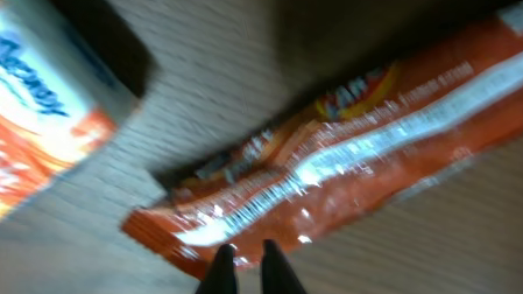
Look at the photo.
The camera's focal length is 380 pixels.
Answer: to be horizontally centred in the photo, the packet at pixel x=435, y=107 moves left.
best vertical move in the frame to get away from the packet: down
